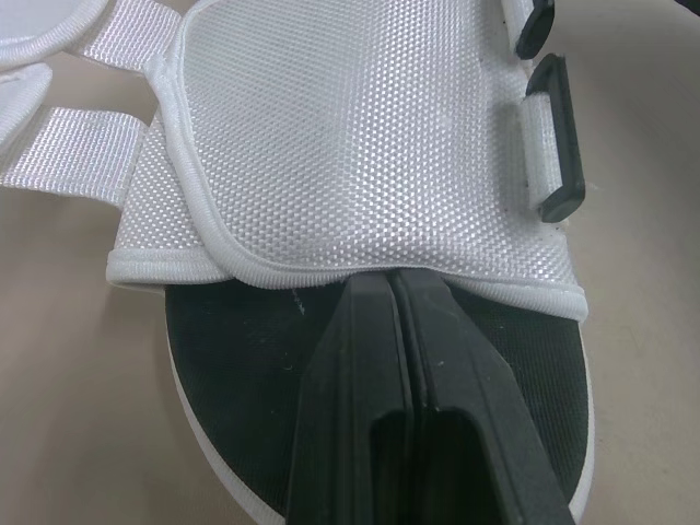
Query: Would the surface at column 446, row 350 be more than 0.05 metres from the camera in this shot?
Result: yes
